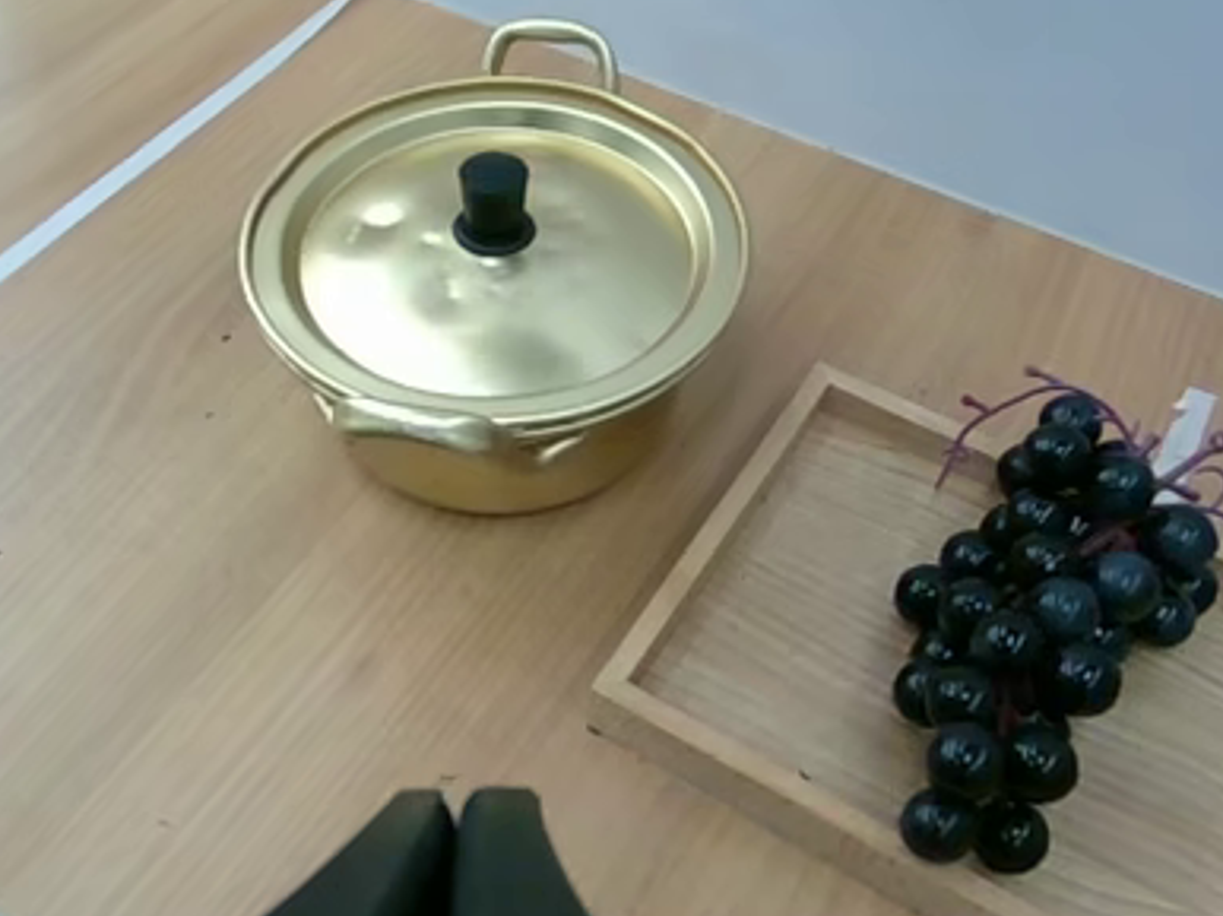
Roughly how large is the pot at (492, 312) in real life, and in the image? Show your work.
Real size ≈ 16.6 cm
Opposite edges: (383, 100), (642, 460)
Size in pixels = √((642 − 383)² + (460 − 100)²) = 443 px
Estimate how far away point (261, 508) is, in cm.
43.6
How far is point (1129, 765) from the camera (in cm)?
37.5
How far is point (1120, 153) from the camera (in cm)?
49.1
